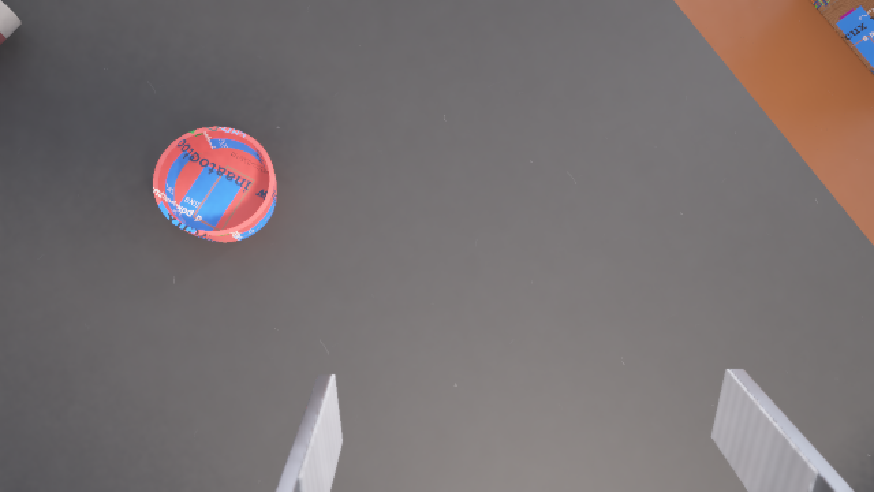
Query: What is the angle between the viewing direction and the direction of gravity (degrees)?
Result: 15
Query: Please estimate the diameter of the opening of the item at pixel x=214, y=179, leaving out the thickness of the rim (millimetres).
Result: 69
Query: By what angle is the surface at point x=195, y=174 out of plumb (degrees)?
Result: 90
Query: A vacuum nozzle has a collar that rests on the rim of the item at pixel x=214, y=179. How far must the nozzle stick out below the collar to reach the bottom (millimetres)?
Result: 23
